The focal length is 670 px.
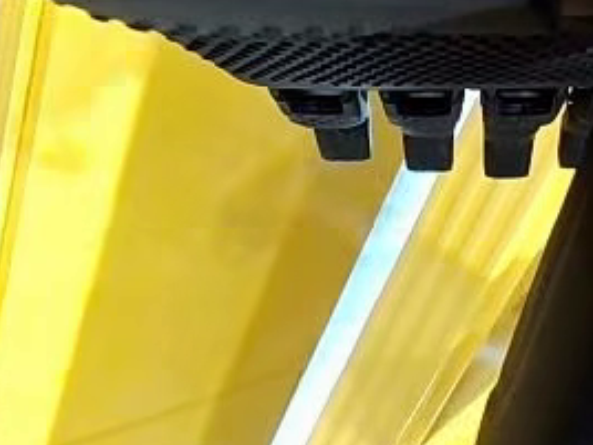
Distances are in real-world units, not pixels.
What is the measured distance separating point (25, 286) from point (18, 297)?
0.011m

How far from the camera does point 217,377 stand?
88.5 cm

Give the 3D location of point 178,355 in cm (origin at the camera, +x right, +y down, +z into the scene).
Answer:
(-12.5, 15.0, 81.7)

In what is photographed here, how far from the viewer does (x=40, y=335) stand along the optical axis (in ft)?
2.285

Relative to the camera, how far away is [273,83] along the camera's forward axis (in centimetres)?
10.6

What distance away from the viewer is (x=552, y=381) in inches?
2.54

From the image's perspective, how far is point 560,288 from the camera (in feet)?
0.206

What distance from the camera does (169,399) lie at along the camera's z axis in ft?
2.811

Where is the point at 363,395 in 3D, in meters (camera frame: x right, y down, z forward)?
(0.033, 0.084, 0.328)

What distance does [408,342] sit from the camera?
0.997ft

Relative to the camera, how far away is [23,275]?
2.119 feet

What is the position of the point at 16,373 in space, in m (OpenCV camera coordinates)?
(-0.245, 0.139, 0.709)

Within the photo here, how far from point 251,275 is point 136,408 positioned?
19.7 centimetres

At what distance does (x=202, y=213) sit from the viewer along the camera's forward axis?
70.7cm
